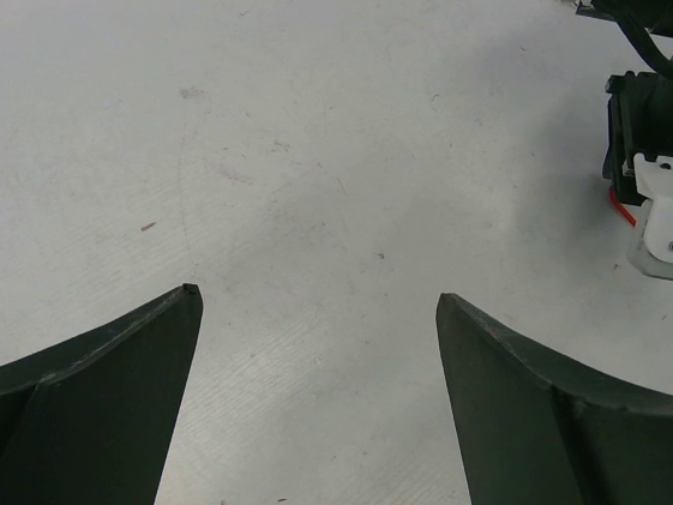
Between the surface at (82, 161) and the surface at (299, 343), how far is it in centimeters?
Approx. 24 centimeters.

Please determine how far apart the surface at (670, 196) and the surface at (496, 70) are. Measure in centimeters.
Approx. 24 centimeters.

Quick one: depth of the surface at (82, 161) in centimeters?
Approx. 39 centimeters.

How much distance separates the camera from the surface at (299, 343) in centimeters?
Approx. 35 centimeters.

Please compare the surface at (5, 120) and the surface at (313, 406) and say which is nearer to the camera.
The surface at (313, 406).

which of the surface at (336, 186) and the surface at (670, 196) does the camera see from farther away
The surface at (336, 186).

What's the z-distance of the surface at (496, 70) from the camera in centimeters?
Approx. 44 centimeters.

